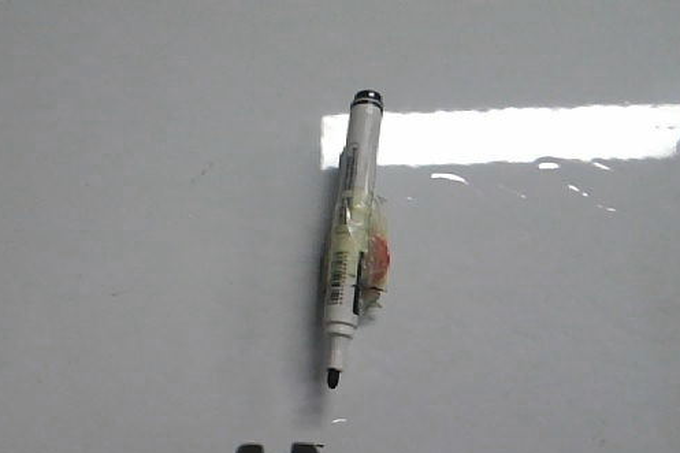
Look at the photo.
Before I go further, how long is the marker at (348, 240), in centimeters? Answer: 13.6
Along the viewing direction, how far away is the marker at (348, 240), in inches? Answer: 11.2
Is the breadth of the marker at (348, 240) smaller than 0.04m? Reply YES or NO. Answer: YES
